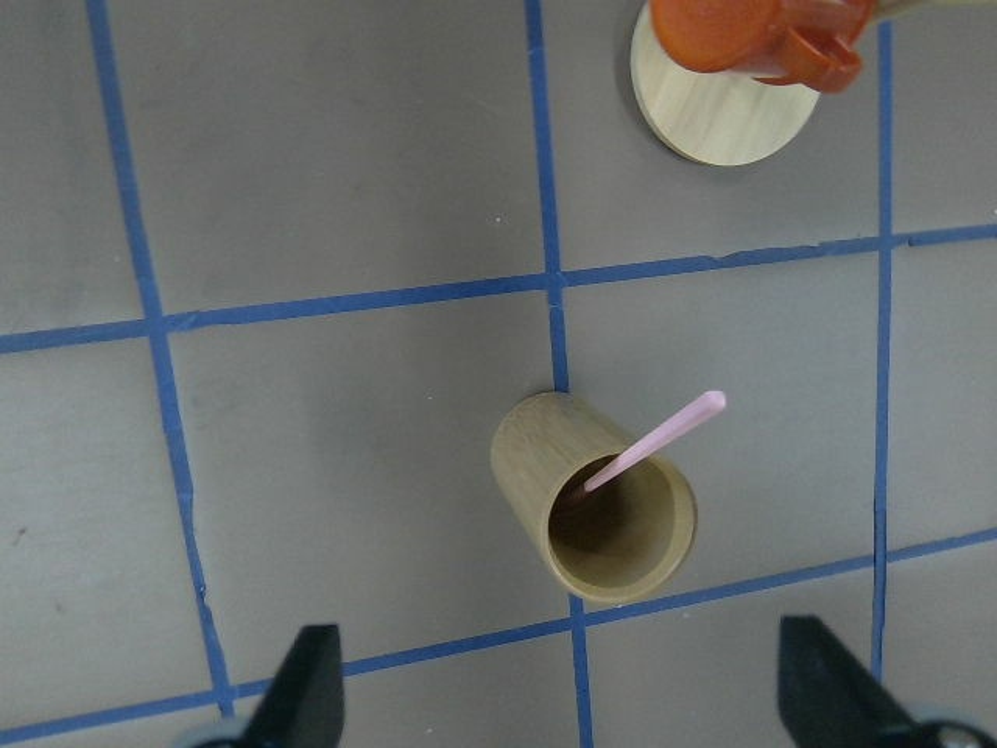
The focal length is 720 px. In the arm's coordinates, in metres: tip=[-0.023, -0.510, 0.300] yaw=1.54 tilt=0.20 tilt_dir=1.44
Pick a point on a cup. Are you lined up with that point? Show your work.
Cup: at (614, 541)
Where the gripper would land: (425, 406)
Offset right in the image ≈ 0.098 m
Offset up in the image ≈ -0.071 m
Image right, in the arm's axes = (cos(yaw), sin(yaw)) = (cos(1.54), sin(1.54)) = (0.031, 1.000)
Image up, in the arm's axes = (-sin(yaw), cos(yaw)) = (-1.000, 0.031)
Move = offset right * image right + offset up * image up = 0.098 * (0.031, 1.000) + (-0.071) * (-1.000, 0.031) = (0.074, 0.096) m
New position = tip + move = (-0.023, -0.510) + (0.074, 0.096) = (0.051, -0.414) m
Length of the move = sqrt(0.074^2 + 0.096^2) = 0.121 m
Lined up (within 0.02 m)? 0.121 >= 0.02, so no
